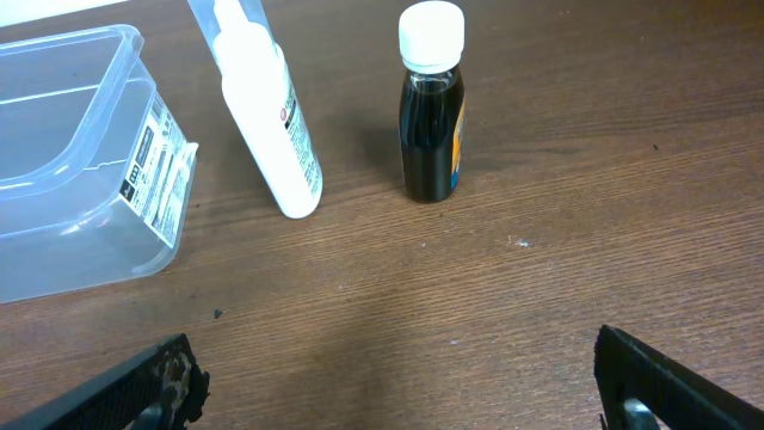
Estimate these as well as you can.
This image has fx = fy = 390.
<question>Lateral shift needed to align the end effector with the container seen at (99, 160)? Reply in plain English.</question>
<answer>The lateral offset of the container seen at (99, 160) from the gripper fingertips is 6 in to the left.</answer>
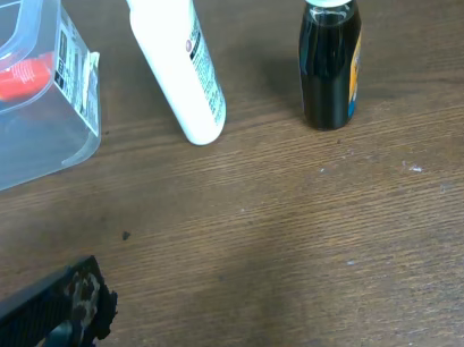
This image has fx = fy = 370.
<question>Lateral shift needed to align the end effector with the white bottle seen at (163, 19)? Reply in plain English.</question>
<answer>The lateral offset of the white bottle seen at (163, 19) from the gripper fingertips is 2 in to the left.</answer>
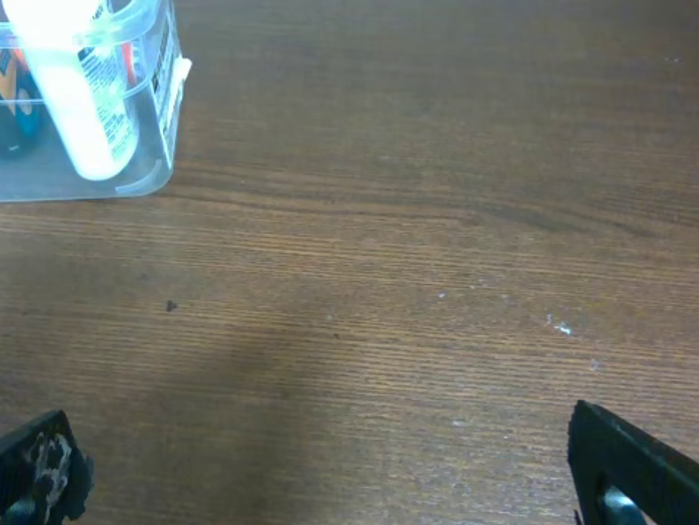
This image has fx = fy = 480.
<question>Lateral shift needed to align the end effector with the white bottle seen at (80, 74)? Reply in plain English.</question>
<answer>The lateral offset of the white bottle seen at (80, 74) from the gripper fingertips is 3 in to the left.</answer>
